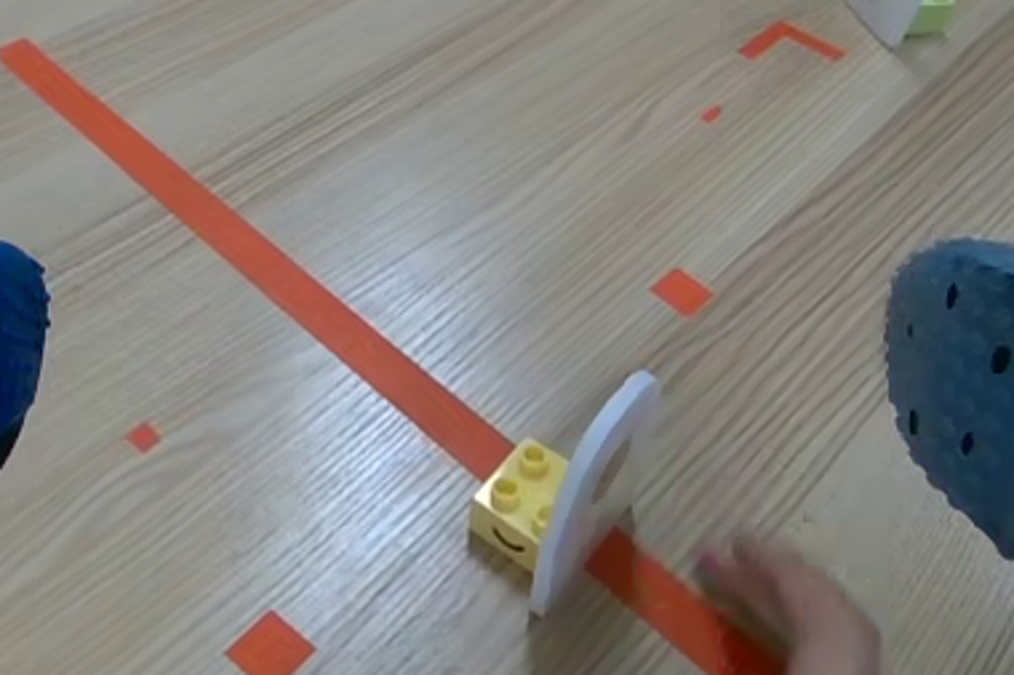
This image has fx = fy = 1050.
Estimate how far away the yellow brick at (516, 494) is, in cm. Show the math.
Physical size ≈ 3.6 cm
Edge pixels: (498, 550), (533, 443)
Apparent size = √((533 − 498)² + (550 − 443)²) = 113 px
Depth = focal length × physical size ÷ apparent size = 1050 × 3.6 ÷ 113 = 33.5 cm
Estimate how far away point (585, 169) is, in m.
0.472
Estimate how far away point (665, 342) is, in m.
0.404
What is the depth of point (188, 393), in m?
0.380
